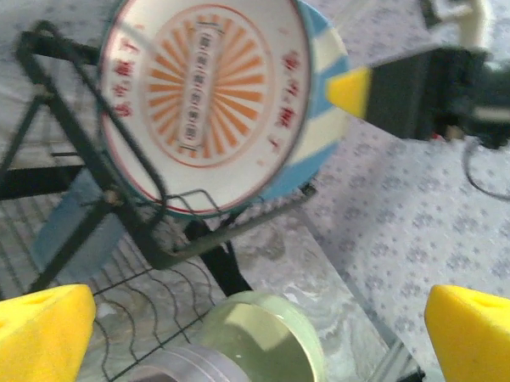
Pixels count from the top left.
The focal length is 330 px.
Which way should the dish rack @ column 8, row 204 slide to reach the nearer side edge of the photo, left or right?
left
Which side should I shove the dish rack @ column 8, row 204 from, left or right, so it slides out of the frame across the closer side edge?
right
